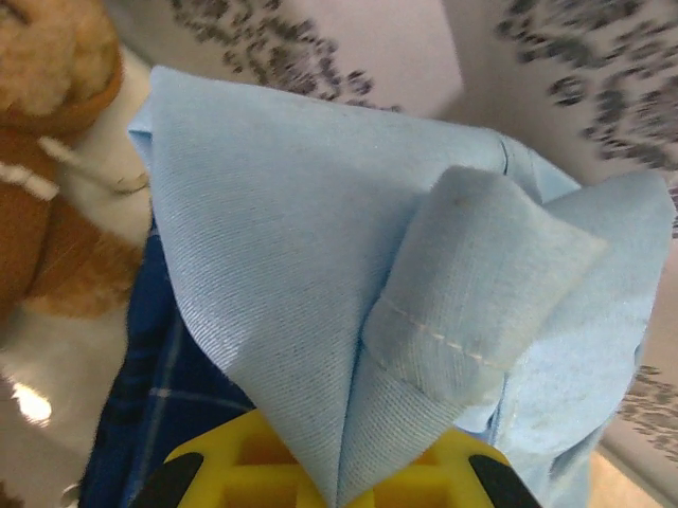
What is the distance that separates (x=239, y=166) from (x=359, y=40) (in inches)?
5.89

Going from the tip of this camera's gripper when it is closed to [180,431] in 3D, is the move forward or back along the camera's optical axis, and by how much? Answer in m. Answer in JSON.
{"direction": "forward", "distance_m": 0.066}

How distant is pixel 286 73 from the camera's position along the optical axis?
9.23 inches

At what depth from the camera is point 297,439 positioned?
0.201 feet

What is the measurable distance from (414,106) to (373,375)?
7.16 inches

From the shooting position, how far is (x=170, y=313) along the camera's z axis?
0.574 feet

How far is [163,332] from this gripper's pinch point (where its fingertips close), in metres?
0.105

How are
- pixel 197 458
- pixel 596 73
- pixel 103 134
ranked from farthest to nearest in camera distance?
pixel 103 134 → pixel 596 73 → pixel 197 458

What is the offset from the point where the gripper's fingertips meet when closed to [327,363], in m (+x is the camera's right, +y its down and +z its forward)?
(-0.001, -0.018, -0.031)

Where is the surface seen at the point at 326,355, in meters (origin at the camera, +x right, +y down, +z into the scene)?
(-0.001, 0.015, 0.063)

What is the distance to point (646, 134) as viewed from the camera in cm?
16.8

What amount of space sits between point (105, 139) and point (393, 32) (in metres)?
0.170

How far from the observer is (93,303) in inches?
8.11

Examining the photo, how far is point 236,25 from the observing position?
0.731 ft

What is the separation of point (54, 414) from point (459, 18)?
26.5cm

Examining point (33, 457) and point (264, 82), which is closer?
point (33, 457)

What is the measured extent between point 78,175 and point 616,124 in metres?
0.248

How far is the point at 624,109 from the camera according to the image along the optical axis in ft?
0.539

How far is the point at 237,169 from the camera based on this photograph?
0.076m

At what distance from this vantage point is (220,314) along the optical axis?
0.067 m

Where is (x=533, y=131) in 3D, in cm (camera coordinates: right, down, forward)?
(9.3, -5.8, 19.2)

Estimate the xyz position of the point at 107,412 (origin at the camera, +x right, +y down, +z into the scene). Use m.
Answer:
(-0.097, 0.067, 0.178)

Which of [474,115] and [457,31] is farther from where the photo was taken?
[474,115]

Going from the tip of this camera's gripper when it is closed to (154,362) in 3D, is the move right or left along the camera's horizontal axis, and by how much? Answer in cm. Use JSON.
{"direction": "left", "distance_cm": 7.3}

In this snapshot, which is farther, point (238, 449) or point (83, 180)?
point (83, 180)

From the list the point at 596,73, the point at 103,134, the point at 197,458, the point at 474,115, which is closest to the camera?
the point at 197,458

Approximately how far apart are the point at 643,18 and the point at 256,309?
16.2cm
